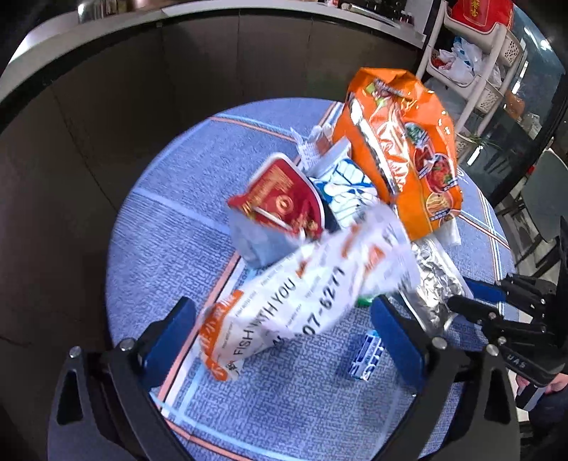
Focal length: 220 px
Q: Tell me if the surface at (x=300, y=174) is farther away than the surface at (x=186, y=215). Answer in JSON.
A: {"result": false}
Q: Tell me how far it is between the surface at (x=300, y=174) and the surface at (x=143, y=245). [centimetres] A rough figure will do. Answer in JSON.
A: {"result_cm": 15}
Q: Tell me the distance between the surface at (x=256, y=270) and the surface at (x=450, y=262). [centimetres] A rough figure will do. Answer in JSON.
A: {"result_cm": 18}
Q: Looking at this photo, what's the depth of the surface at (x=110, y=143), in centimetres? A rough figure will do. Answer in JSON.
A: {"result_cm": 37}
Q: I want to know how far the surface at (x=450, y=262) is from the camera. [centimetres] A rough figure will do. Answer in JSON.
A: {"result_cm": 16}
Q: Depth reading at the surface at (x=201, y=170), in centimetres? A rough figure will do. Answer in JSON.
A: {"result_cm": 22}
